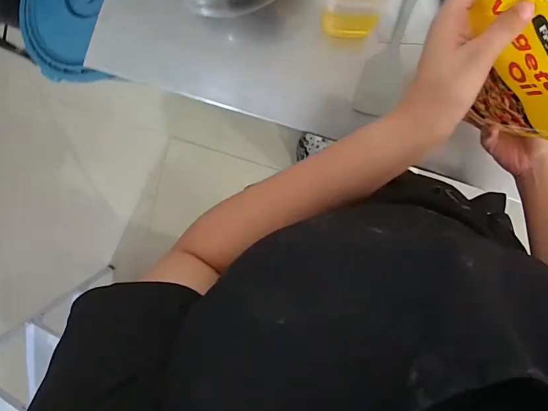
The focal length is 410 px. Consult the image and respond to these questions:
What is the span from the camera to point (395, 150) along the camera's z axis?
25.4 centimetres

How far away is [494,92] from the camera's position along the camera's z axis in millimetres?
289

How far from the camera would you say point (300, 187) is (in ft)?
0.913

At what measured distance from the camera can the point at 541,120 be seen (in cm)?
25.9

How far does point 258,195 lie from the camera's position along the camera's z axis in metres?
0.298

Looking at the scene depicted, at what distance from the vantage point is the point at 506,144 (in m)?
0.391

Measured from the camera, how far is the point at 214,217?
0.319 metres

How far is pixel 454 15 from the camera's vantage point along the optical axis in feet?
0.740
